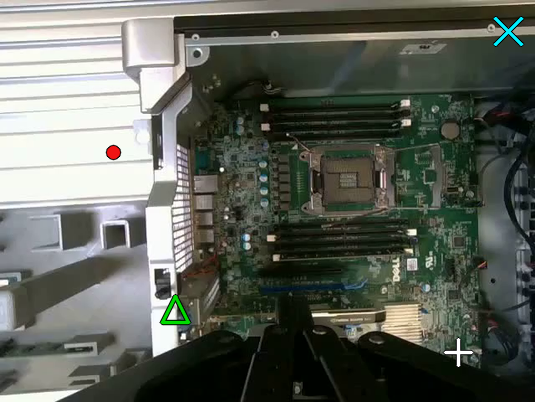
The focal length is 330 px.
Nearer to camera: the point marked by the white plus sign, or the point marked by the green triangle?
Should be the point marked by the green triangle.
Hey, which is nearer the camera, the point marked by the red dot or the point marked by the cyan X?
the point marked by the cyan X
